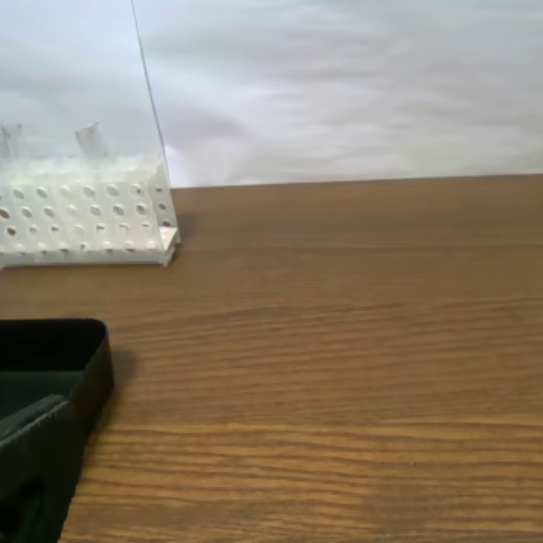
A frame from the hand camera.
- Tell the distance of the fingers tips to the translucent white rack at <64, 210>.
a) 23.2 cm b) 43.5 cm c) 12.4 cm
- b
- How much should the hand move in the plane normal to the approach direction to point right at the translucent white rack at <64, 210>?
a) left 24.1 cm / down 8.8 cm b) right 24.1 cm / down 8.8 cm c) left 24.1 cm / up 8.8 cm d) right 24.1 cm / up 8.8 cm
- a
